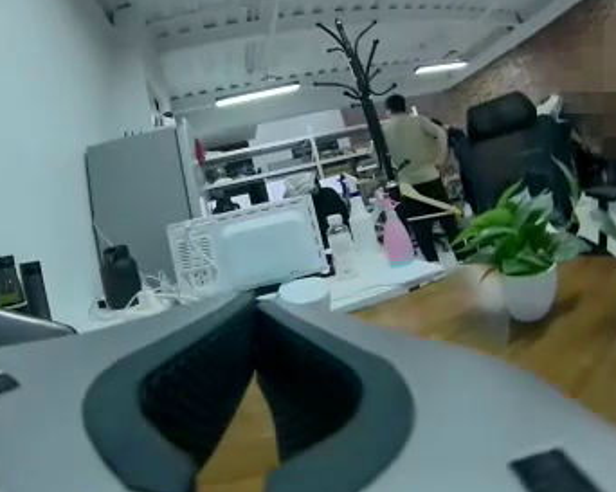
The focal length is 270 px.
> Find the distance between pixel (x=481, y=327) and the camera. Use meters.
~0.455 m
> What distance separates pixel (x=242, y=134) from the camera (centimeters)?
~350.1 cm
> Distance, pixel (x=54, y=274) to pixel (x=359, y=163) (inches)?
~142.6 in
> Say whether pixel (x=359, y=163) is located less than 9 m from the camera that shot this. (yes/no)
yes
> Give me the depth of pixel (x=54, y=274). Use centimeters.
~82.1 cm
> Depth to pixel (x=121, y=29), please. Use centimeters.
~136.0 cm
